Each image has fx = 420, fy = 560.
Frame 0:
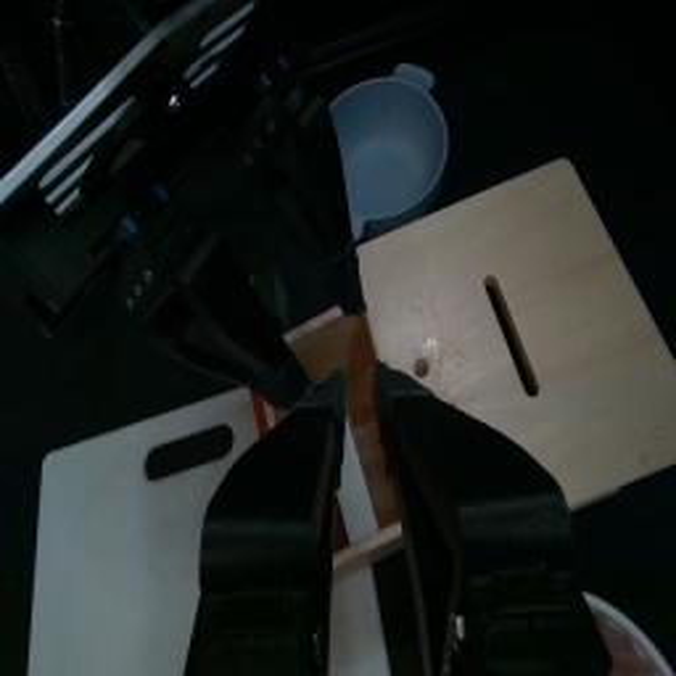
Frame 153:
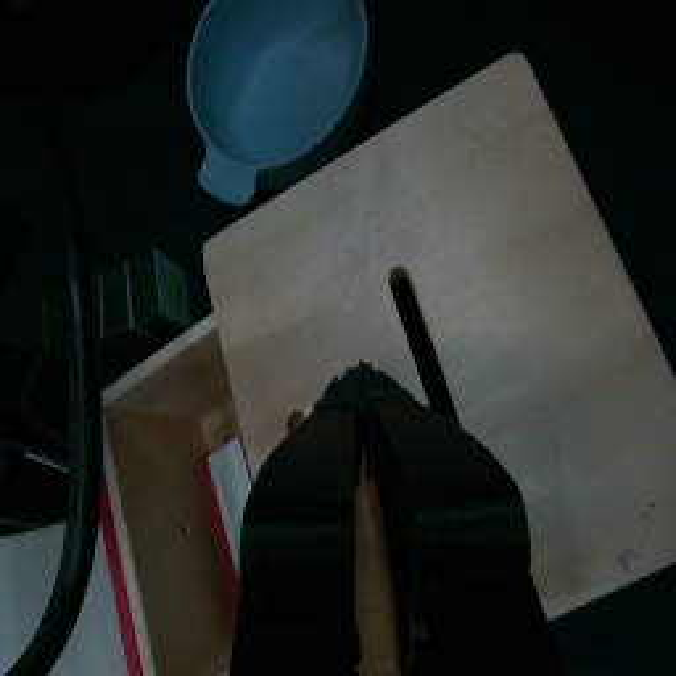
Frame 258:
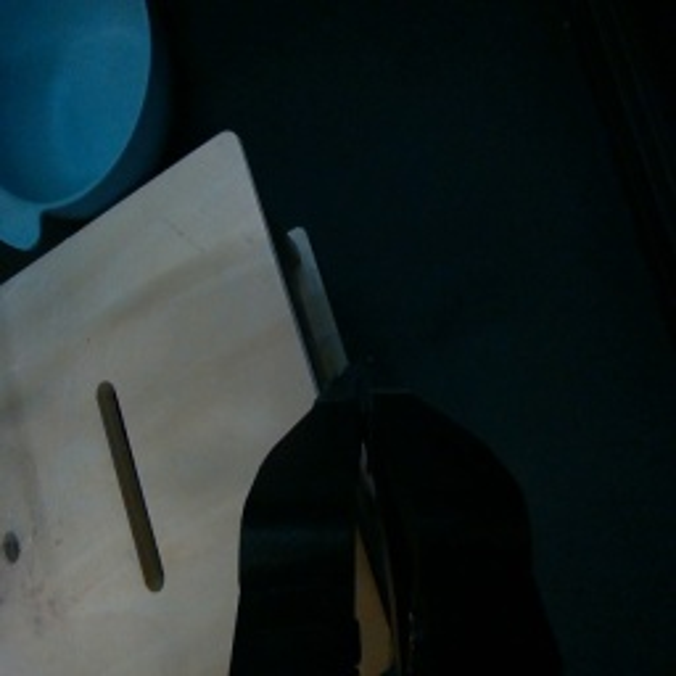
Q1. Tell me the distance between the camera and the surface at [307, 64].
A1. It's about 24 centimeters away.

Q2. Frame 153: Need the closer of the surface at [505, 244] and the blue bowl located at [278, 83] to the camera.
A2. The surface at [505, 244].

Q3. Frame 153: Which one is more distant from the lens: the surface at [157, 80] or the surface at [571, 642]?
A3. I think the surface at [157, 80].

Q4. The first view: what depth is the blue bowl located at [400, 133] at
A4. Approximately 40 centimeters.

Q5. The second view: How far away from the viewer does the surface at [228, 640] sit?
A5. The surface at [228, 640] sits about 22 centimeters away.

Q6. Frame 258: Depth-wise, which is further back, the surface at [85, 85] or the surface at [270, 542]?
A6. It's the surface at [85, 85].

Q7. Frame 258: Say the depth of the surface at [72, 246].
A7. Close to 14 centimeters.

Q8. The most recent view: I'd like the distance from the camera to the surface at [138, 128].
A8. Around 20 centimeters.

